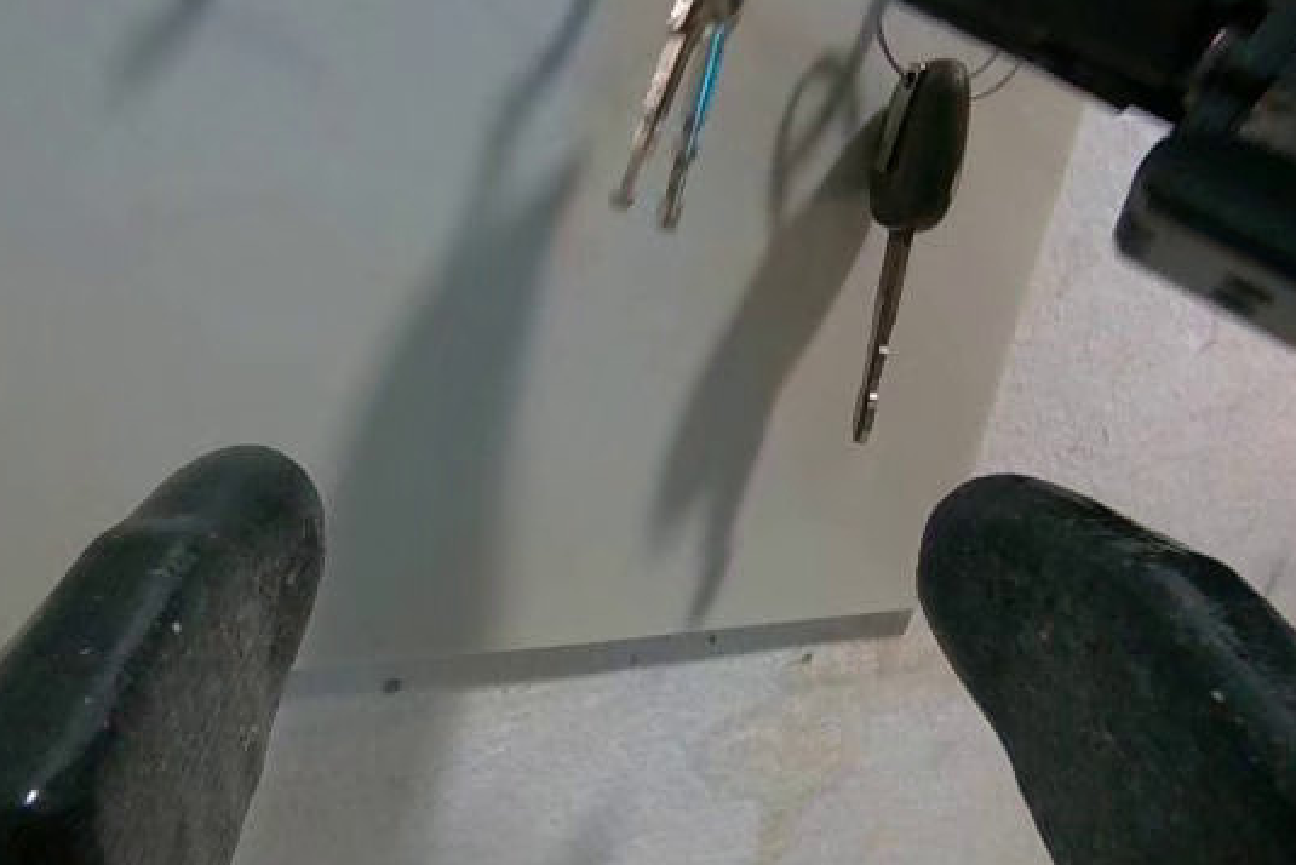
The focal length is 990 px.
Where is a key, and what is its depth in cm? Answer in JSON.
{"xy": [919, 161], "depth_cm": 19.2}
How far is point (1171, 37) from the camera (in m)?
0.114
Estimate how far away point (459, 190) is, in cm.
18.1
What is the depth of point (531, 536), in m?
0.215
